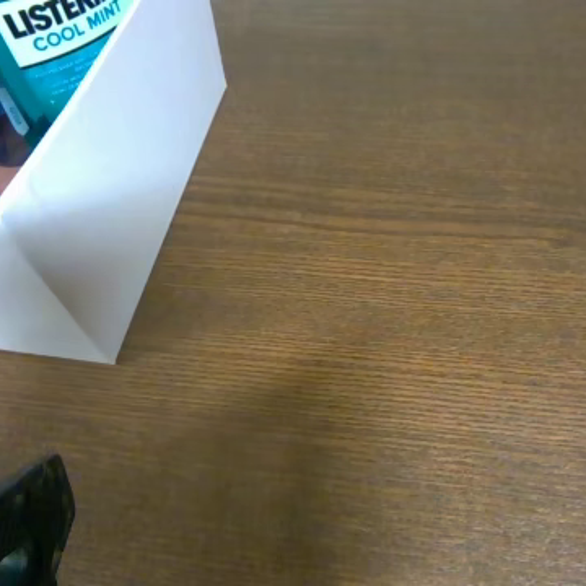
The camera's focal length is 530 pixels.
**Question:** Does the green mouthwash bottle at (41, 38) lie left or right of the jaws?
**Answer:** Left

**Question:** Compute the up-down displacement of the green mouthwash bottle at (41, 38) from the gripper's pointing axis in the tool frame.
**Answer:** 76 mm up

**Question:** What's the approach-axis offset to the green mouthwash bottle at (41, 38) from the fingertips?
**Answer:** 156 mm

